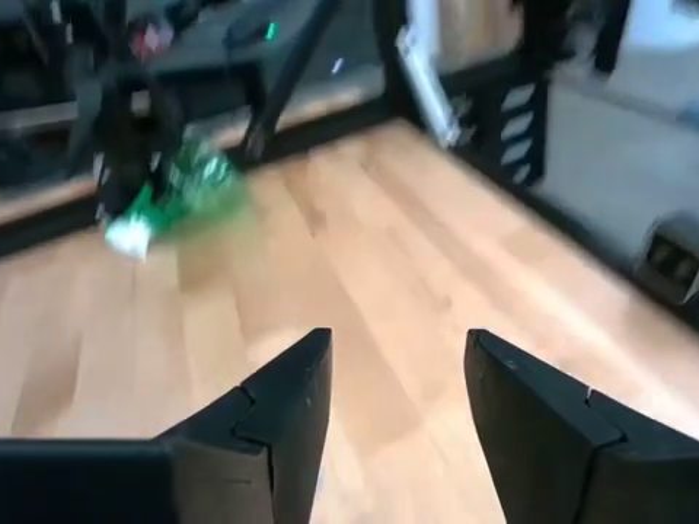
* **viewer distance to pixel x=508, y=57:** 71.8 centimeters
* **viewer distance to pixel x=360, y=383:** 33.8 centimeters
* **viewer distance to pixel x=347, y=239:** 47.6 centimeters
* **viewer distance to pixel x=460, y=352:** 34.1 centimeters
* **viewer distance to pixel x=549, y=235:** 42.2 centimeters
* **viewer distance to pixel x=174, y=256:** 51.1 centimeters
